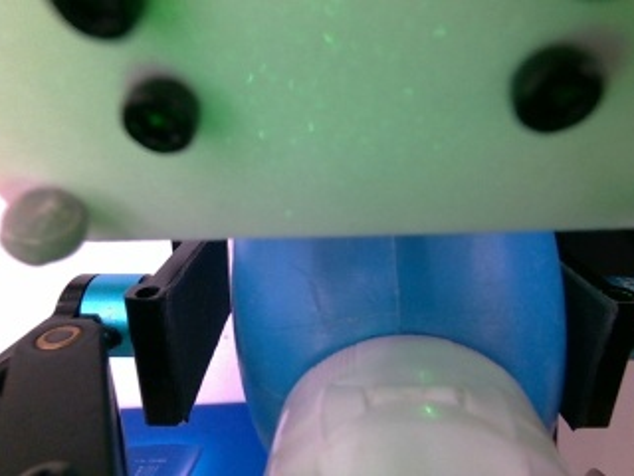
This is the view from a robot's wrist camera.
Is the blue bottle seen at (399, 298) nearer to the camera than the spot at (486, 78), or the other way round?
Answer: the spot at (486, 78)
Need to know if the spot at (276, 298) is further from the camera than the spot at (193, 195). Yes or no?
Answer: yes
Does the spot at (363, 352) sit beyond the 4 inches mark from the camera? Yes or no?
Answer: no
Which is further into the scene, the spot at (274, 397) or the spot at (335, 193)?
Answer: the spot at (274, 397)
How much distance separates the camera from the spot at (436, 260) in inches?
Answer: 2.9 inches
